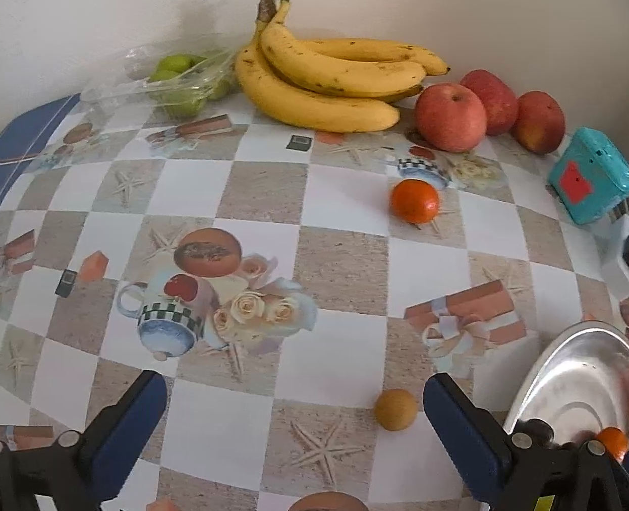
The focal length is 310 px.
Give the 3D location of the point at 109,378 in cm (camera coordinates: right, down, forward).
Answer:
(-14.5, 8.5, 17.1)

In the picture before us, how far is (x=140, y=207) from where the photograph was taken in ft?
0.783

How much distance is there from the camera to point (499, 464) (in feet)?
0.176

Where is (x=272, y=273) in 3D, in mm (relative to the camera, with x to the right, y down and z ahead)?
(-29, 12, 214)

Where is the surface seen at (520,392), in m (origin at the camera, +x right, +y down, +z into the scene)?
(0.130, 0.081, 0.147)

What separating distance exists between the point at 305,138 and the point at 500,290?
0.217m

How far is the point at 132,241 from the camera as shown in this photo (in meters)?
0.223

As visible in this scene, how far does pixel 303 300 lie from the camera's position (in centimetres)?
20.6

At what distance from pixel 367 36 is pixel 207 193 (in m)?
0.280

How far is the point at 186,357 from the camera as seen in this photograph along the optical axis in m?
0.184

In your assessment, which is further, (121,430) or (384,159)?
(384,159)

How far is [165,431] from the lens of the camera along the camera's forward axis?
0.519ft

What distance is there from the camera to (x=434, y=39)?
0.976 feet

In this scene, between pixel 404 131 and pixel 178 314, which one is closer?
pixel 178 314

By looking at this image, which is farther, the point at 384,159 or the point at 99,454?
the point at 384,159

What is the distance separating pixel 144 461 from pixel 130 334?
0.300 feet

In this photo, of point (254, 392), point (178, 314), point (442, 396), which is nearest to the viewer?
point (442, 396)

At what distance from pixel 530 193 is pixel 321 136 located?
0.228 metres

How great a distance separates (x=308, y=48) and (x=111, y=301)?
0.927 ft

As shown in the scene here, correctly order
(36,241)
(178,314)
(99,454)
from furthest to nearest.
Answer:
(36,241)
(178,314)
(99,454)

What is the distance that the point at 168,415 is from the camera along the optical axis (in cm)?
16.4

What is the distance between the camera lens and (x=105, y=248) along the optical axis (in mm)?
220

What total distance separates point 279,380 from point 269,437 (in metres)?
0.037
